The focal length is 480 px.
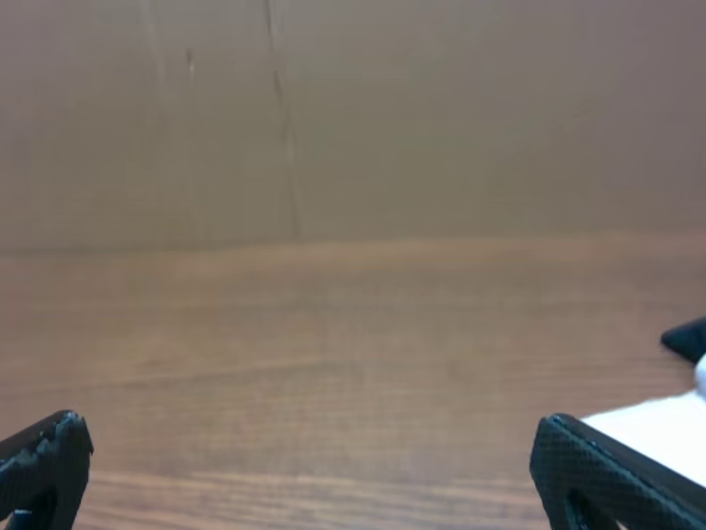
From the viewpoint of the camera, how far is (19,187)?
2.056 feet

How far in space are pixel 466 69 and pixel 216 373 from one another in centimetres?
41.7

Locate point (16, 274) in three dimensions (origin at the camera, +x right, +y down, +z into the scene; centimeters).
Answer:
(-46.5, 1.3, 61.8)

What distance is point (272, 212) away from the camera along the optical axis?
2.058 ft

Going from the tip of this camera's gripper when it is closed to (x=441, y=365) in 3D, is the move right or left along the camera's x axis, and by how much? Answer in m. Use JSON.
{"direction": "right", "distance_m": 0.082}

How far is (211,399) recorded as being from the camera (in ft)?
1.25

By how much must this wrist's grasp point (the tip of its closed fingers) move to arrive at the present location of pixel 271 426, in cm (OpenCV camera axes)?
(-5.3, 8.7, 26.0)

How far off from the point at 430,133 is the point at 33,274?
556mm

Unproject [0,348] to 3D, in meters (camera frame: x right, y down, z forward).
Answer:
(-0.365, 0.086, 0.461)

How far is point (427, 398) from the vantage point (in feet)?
1.23

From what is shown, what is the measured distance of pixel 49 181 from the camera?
0.62 meters

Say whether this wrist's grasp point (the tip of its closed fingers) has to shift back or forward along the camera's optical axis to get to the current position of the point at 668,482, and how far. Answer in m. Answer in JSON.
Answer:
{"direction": "back", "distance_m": 0.026}

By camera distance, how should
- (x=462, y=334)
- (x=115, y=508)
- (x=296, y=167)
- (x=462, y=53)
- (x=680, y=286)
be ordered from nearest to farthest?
(x=115, y=508), (x=462, y=334), (x=680, y=286), (x=462, y=53), (x=296, y=167)

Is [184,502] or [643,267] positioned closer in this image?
[184,502]

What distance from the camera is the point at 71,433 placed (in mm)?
84

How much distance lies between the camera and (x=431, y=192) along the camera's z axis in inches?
23.81

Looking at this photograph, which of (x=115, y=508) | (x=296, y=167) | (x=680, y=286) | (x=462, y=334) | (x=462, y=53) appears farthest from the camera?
(x=296, y=167)

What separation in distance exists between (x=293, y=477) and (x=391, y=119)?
41.1 centimetres

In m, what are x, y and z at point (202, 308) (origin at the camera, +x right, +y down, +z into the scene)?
(-0.165, 0.048, 0.510)

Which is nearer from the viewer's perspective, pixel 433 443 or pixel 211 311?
pixel 433 443

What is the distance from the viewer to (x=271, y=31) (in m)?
0.53

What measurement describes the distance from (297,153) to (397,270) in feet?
0.62

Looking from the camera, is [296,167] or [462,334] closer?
[462,334]

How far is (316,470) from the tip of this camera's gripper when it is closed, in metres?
0.25

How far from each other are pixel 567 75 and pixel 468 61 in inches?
4.25

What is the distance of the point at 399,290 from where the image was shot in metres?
0.52

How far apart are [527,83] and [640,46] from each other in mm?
114
